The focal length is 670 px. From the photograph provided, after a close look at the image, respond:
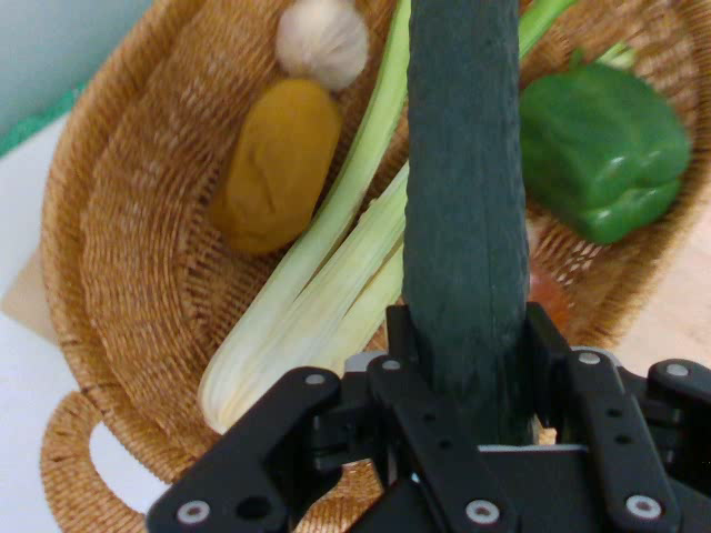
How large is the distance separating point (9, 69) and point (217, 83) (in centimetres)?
13.2

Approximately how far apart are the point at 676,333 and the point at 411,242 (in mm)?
270

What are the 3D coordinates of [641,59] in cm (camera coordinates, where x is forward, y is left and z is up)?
(36.2, -15.2, 11.0)

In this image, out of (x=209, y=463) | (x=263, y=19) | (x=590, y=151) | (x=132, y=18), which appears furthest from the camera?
(x=132, y=18)

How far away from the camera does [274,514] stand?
4.02 inches

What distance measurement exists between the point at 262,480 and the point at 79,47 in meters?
0.370

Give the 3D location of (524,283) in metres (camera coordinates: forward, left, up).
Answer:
(0.182, -0.045, -0.005)

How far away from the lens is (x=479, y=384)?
17.0 centimetres

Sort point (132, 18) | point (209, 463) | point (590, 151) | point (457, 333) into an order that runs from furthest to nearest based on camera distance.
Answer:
point (132, 18) > point (590, 151) > point (457, 333) > point (209, 463)

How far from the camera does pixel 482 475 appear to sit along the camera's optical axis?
0.101 m

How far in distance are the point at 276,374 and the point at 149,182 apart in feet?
0.409

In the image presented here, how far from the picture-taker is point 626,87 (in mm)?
321

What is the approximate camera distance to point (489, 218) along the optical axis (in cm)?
17.9

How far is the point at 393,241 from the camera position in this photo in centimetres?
34.6

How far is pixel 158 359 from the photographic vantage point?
1.147ft

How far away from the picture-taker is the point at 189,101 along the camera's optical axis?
1.162 ft

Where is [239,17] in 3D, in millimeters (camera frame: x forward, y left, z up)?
(353, 61, 130)

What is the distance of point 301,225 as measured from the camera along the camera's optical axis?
335 mm

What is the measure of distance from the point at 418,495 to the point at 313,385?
4.4cm

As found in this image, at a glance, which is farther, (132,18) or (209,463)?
(132,18)

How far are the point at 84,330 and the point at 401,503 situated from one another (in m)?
0.235
